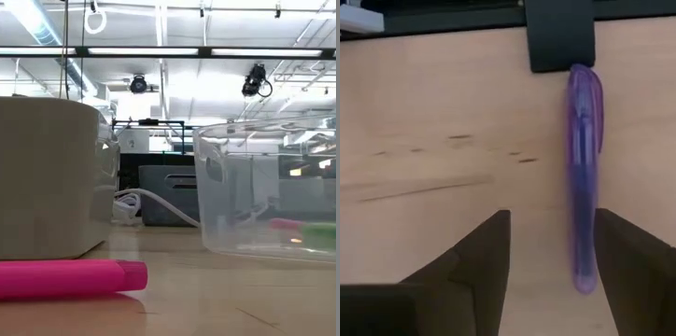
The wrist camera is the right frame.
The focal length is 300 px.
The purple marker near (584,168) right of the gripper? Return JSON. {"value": true}
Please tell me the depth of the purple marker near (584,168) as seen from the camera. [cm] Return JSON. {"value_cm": 11.7}
